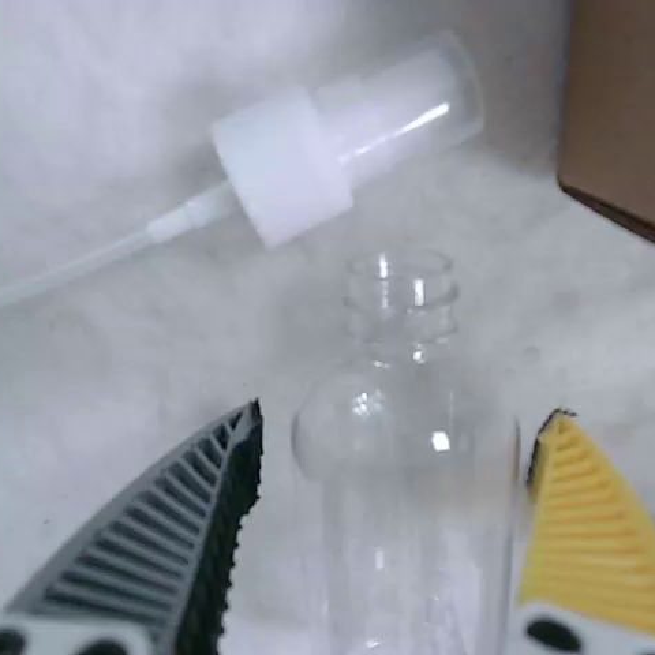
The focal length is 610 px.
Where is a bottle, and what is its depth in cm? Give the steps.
Position in the image: (404, 450)
Opposite edges: (294, 452), (513, 452)
Span in the image = 513 − 294 = 219 px
Real span ≈ 4.7 cm
Depth = focal length × real span ÷ span in the image = 610 × 4.7 ÷ 219 = 13.1 cm
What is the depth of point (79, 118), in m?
0.116
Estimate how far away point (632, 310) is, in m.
0.128
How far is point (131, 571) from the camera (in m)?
0.083
